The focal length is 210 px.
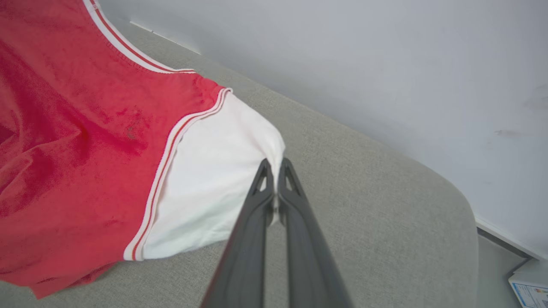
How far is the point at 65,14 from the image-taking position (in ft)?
0.751

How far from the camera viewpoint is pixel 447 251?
275 mm

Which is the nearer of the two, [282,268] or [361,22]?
[282,268]

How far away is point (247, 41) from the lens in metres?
0.471

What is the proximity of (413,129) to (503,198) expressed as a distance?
31.4cm

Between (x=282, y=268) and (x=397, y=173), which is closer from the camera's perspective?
(x=282, y=268)

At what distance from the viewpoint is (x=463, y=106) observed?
36.7 cm

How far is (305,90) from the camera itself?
19.97 inches

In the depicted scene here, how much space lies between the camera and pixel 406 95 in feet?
1.316

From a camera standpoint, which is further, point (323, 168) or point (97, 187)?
point (323, 168)

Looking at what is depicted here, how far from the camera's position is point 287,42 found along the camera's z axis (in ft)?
1.400

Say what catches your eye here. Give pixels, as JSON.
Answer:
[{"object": "printed box", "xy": [531, 291]}]

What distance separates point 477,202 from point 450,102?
364mm

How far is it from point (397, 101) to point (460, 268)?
30.3 cm

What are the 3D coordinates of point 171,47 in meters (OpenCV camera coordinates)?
(-0.175, -0.180, 0.359)

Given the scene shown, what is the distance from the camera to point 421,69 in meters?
0.354

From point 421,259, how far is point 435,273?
0.024 m

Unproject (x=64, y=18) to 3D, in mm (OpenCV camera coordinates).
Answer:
(-244, -156, 230)
